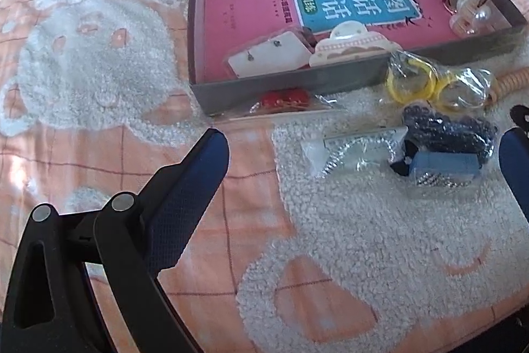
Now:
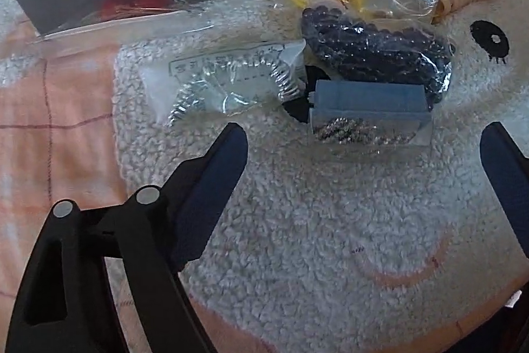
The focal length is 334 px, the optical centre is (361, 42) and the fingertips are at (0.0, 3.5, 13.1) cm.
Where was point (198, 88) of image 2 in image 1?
[342, 155]
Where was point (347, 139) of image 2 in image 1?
[431, 184]
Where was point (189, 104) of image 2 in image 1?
[336, 165]
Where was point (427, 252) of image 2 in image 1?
[475, 253]
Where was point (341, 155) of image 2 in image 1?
[426, 195]
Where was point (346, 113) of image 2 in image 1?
[431, 170]
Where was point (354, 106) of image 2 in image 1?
[436, 166]
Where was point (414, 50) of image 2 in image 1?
[472, 132]
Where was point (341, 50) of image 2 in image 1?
[428, 133]
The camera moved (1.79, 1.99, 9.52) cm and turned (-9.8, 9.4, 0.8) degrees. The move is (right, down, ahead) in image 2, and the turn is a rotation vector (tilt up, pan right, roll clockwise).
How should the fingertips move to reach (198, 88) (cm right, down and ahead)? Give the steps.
Same point in image 1: (342, 155)
Lens distortion: too large to triangulate
Depth by eye ≈ 12.1 cm
Right of the camera ≈ -6.5 cm
Down from the camera ≈ 1.8 cm
Offset = (right, down, depth) − fingertips = (-6.5, 1.8, 12.1) − (0.0, 3.5, 13.1) = (-6.5, -1.7, -1.0) cm
Would the fingertips close on that exact spot? no
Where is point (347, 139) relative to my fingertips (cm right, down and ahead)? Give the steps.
Same point in image 1: (431, 184)
Lens distortion: too large to triangulate
Depth by eye ≈ 12.0 cm
Right of the camera = (x − centre x) × depth / focal length = (347 − 361) × 12.0 / 334 = -0.5 cm
Down from the camera = (y − centre y) × depth / focal length = (139 − 42) × 12.0 / 334 = 3.5 cm
Offset = (right, down, depth) − fingertips = (-0.5, 3.5, 12.0) − (0.0, 3.5, 13.1) = (-0.5, 0.0, -1.1) cm
Would the fingertips close on that exact spot? yes
